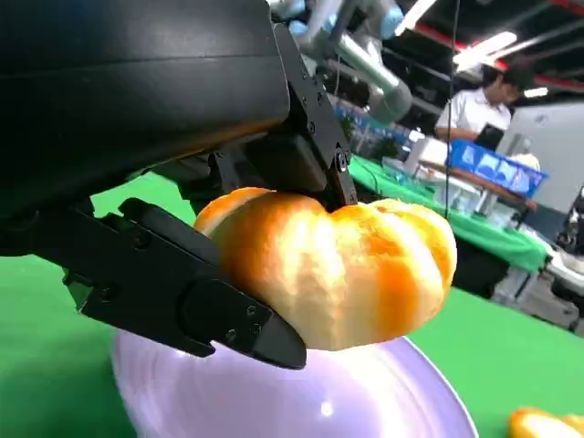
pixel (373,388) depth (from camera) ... 22.3 centimetres.
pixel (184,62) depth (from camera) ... 6.5 centimetres.
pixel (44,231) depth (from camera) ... 6.7 centimetres.
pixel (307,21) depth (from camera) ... 155.1 centimetres.
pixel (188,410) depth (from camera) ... 15.7 centimetres.
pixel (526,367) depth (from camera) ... 35.8 centimetres.
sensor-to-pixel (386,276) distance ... 11.2 centimetres.
